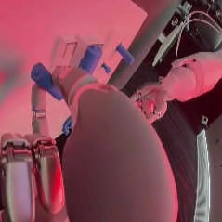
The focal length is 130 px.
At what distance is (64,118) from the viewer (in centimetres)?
34.8

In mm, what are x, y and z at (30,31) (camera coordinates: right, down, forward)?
(-76, -68, 100)

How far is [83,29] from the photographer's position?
169mm

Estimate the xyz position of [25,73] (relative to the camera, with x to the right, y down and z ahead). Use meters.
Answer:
(-0.101, -0.040, 0.126)

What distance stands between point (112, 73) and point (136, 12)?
19.5cm

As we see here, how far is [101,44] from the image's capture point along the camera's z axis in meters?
0.195

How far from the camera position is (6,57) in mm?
90

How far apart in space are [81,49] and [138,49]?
15.68 inches

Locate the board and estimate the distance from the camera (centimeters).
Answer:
(21, 21), 8.5 centimeters

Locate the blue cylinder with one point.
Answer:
[44, 80]

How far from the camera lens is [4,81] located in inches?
4.04

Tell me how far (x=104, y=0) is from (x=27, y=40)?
0.123 metres

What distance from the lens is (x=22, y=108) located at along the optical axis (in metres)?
0.158

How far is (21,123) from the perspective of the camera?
0.572 feet

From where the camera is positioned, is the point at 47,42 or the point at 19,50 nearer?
the point at 19,50

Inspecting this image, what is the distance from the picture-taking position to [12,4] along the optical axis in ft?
0.223

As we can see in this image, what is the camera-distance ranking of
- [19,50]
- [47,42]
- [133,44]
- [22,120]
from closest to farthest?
1. [19,50]
2. [47,42]
3. [22,120]
4. [133,44]

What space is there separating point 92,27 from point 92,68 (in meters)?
0.053

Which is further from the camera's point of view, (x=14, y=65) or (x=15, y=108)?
(x=15, y=108)
